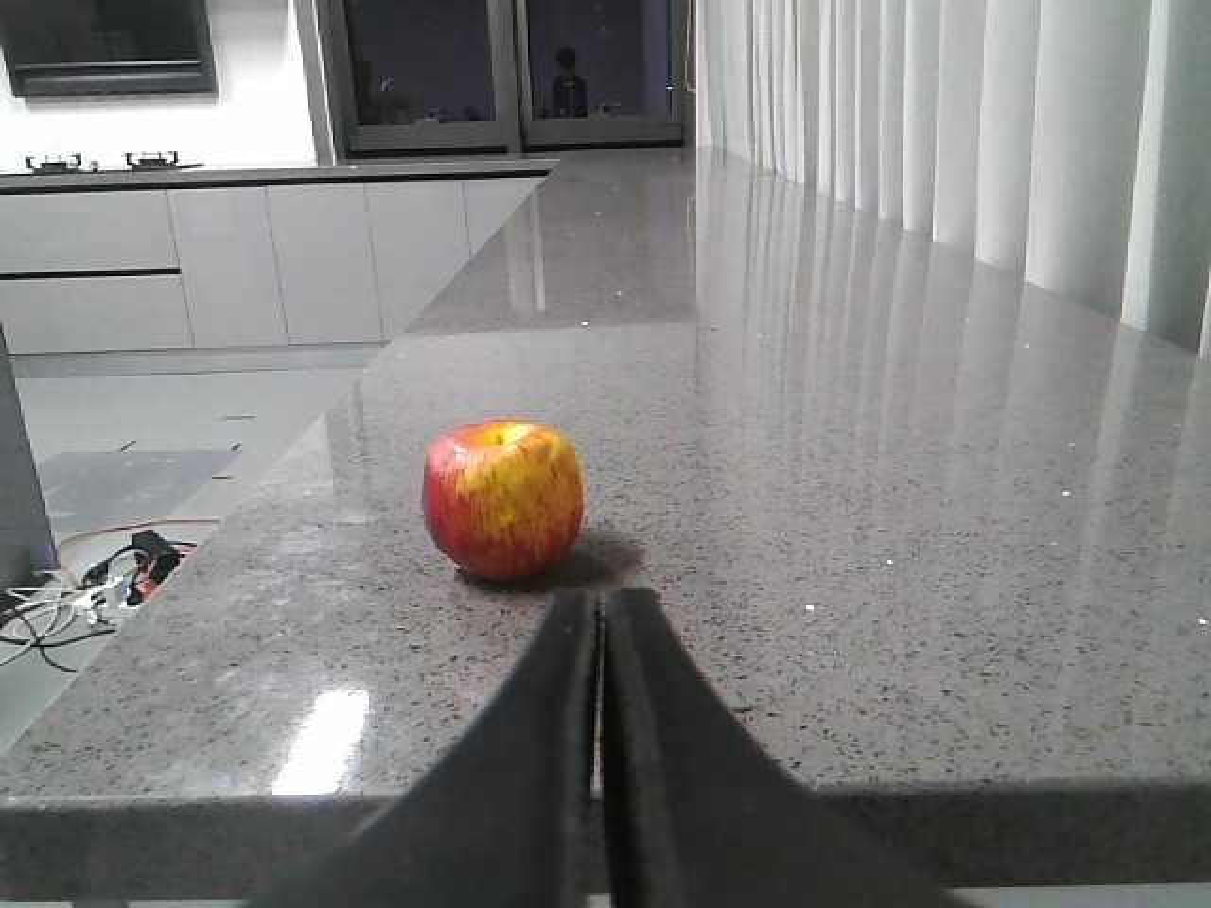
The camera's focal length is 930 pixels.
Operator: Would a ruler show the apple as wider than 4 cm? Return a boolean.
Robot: True
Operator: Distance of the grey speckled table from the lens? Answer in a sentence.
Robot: I'd say 41.4 cm.
